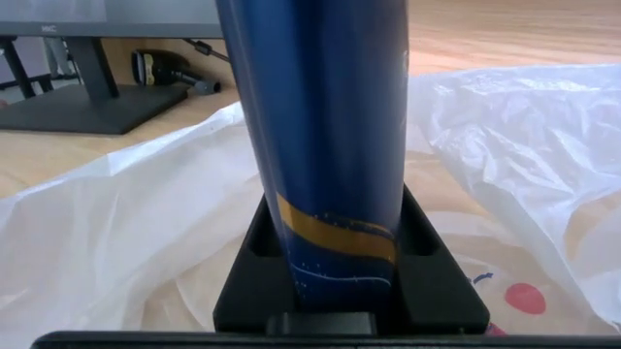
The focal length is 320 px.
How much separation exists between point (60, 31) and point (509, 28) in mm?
526

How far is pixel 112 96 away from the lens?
467 millimetres

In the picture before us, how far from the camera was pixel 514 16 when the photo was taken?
332mm

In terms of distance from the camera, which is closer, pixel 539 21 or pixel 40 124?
pixel 539 21

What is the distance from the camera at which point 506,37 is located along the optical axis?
1.128 feet

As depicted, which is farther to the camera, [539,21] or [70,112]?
[70,112]

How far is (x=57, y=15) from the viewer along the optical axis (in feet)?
1.255

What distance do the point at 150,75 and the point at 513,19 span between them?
54.0 cm

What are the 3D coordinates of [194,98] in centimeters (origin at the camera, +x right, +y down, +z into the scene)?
(-18.2, -12.3, 50.1)

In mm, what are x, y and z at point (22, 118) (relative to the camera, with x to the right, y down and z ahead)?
(-379, -76, 416)

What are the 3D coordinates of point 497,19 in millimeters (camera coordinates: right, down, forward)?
(203, -169, 340)

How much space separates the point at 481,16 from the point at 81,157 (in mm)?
457

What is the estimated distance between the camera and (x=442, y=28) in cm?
36.8

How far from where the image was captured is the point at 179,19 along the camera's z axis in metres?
0.354

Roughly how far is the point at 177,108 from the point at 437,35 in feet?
1.188

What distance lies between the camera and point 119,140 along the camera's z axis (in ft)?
1.212

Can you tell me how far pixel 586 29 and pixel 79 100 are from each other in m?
0.638

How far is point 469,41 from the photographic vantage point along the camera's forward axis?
362 millimetres

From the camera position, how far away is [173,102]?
464 millimetres

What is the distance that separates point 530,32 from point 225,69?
431 millimetres
